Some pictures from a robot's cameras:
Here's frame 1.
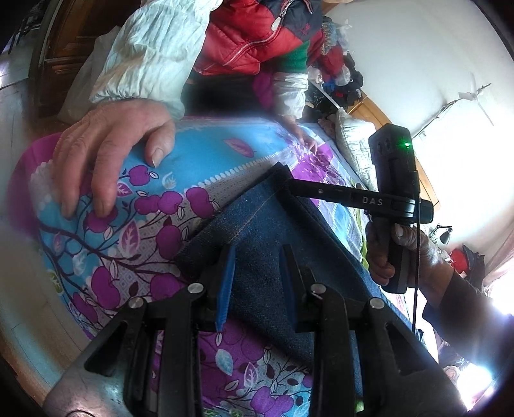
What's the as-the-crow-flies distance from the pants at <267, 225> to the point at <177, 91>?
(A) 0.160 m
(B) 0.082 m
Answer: A
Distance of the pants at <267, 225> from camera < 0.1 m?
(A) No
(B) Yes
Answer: A
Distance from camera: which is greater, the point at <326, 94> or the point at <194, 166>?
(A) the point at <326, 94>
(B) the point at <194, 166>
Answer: A
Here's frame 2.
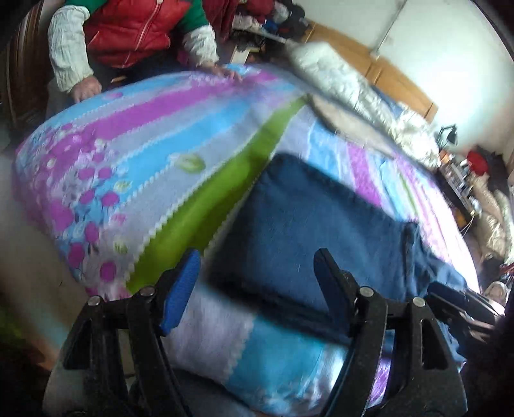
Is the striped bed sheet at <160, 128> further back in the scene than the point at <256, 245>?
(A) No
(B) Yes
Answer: B
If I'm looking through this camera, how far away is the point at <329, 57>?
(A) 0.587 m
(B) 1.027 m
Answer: B
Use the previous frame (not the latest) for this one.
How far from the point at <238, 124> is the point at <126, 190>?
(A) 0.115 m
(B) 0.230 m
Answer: B
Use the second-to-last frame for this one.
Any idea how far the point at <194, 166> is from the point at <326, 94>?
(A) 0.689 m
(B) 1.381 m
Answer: B
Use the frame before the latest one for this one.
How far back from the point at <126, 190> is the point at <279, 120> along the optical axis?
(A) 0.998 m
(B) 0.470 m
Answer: B
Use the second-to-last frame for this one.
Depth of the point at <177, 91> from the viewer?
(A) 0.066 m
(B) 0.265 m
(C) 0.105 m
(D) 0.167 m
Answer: D
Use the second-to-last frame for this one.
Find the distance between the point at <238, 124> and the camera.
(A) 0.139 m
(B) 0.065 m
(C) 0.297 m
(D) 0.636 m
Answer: C
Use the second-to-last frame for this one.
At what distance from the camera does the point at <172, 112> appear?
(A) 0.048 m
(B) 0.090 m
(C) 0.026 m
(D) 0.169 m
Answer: D
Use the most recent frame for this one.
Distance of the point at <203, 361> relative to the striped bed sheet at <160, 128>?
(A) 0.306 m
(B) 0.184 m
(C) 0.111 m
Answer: A
